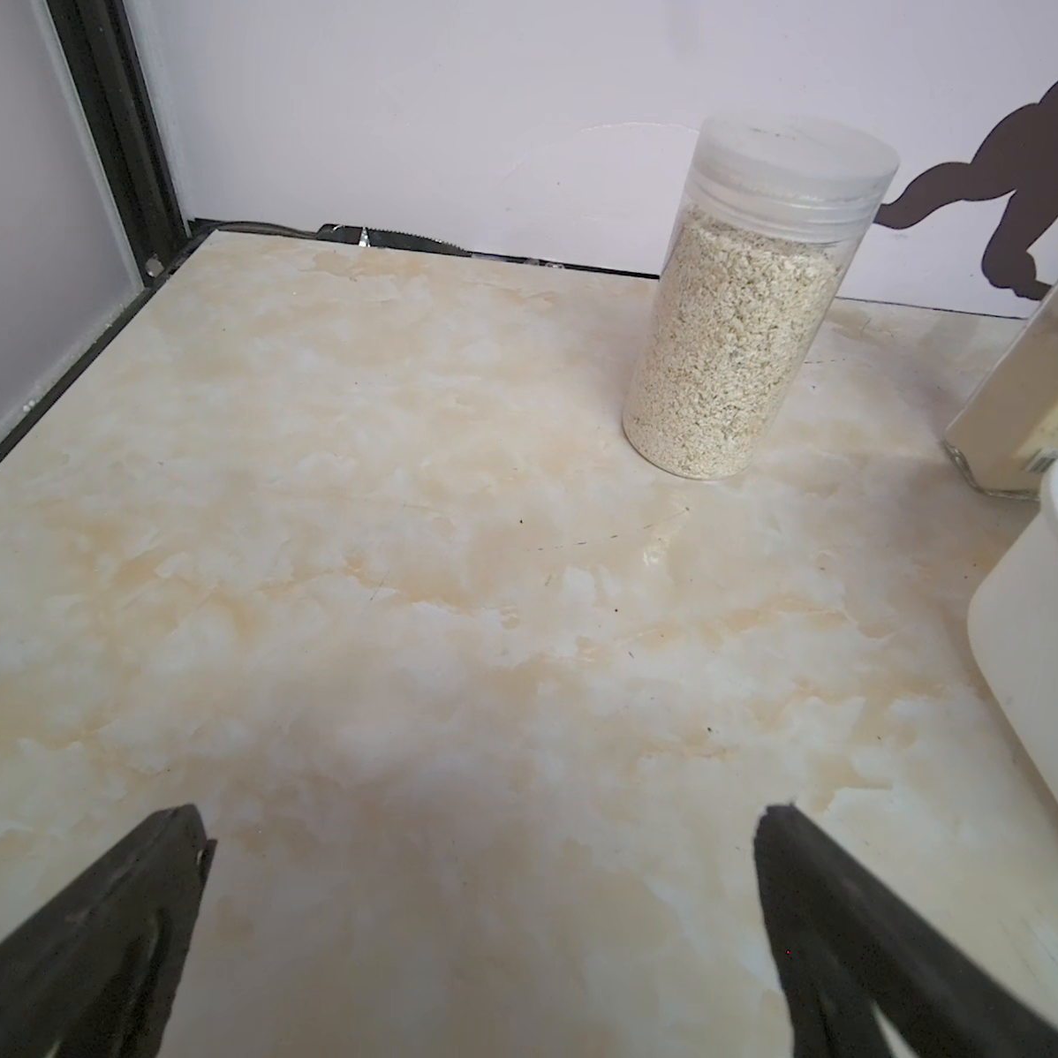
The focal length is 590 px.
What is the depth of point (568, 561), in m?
0.230
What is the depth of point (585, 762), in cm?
18.0
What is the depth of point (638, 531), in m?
0.243
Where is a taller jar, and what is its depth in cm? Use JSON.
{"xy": [787, 185], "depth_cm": 18.8}
